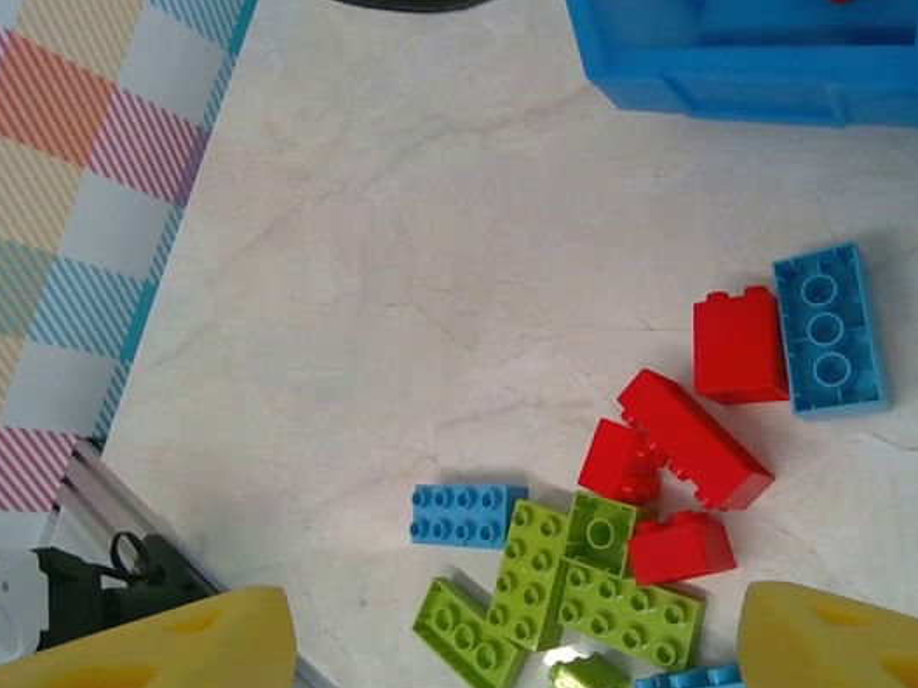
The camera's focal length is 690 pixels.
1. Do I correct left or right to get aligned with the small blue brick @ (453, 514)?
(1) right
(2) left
2
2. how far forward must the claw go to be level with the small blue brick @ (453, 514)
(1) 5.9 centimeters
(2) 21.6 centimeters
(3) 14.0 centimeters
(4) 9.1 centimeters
2
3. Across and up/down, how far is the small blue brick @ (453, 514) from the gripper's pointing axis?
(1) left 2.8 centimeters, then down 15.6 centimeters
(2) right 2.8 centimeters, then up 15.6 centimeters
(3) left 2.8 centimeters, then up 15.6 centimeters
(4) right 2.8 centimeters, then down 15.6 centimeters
1
